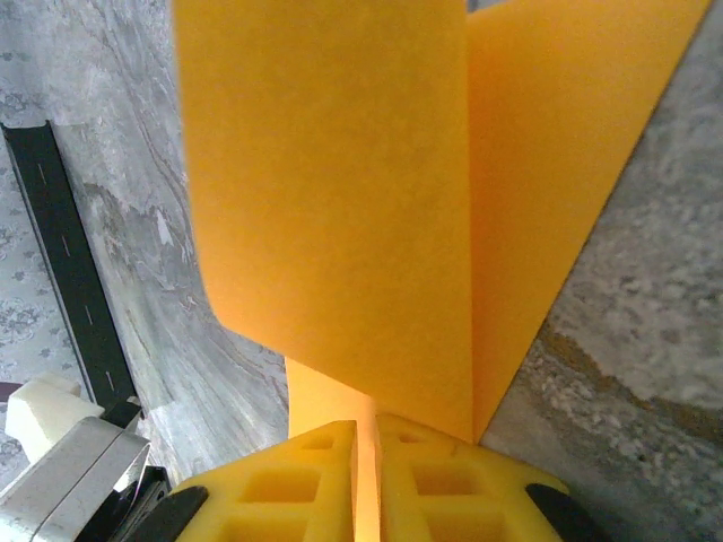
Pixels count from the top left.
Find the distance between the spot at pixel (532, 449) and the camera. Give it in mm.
The camera sees the spot at pixel (532, 449) at a depth of 67 millimetres.
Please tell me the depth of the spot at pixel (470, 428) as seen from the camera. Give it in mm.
From where the picture was taken, the spot at pixel (470, 428) is about 76 millimetres away.
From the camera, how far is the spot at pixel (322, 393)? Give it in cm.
The spot at pixel (322, 393) is at a depth of 11.4 centimetres.
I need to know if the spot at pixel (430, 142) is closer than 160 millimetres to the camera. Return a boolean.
True
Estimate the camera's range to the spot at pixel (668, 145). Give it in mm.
The range from the camera to the spot at pixel (668, 145) is 43 millimetres.
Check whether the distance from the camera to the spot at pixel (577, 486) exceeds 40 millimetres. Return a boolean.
True
